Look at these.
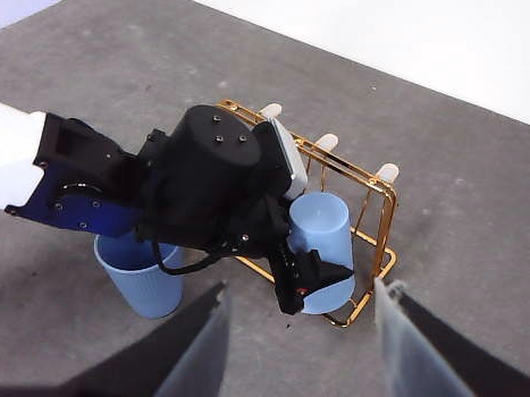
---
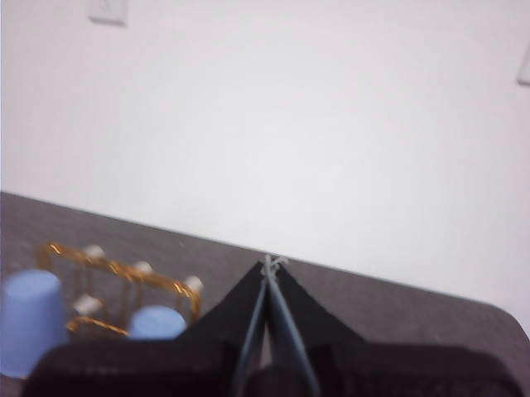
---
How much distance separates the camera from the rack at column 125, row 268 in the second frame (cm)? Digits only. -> 47.5
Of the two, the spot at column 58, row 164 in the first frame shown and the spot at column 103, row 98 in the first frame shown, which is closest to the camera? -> spot at column 58, row 164 in the first frame shown
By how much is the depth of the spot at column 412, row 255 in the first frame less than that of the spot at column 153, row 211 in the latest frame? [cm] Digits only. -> 30.3
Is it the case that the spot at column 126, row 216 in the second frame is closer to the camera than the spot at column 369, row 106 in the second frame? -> No
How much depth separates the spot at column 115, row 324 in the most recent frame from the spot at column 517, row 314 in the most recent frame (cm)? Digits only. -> 23.1
